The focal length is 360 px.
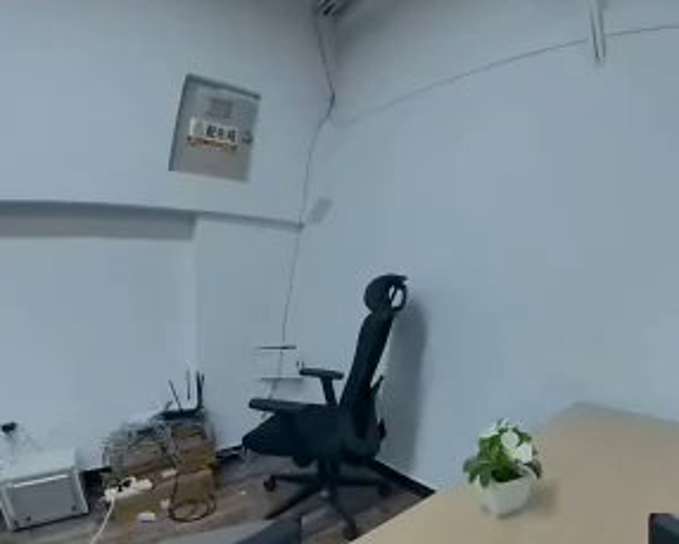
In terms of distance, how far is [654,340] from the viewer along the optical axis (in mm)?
786

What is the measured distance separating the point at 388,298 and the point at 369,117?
1.149 meters

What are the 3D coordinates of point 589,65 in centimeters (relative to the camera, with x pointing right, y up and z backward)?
(81.9, 81.4, -104.8)

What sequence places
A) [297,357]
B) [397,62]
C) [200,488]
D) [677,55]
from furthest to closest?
[297,357] → [397,62] → [200,488] → [677,55]

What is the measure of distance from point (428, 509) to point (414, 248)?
4.373 feet

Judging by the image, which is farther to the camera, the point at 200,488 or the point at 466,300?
the point at 200,488

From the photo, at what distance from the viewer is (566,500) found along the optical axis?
1.401ft

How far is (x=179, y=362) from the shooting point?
2.052 meters

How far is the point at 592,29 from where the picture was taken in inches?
40.56

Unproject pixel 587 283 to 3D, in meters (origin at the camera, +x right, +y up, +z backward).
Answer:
(0.799, -0.008, -0.994)

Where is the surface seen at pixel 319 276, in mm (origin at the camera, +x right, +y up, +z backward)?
(-127, -28, -2349)

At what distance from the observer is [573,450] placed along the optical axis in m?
0.600

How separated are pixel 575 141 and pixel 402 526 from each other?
1294mm

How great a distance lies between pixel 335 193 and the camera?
226.4 cm

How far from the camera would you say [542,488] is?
1.567ft

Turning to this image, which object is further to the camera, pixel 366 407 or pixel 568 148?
pixel 366 407

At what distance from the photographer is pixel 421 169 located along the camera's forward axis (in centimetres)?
169.2

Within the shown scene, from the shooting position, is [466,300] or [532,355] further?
[466,300]

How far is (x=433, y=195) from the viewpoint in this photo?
161.5 cm

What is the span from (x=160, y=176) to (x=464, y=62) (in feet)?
5.160

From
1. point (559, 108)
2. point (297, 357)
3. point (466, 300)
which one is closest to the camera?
point (559, 108)

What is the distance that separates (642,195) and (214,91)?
7.064ft

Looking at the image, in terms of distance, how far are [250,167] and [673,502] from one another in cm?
236.2
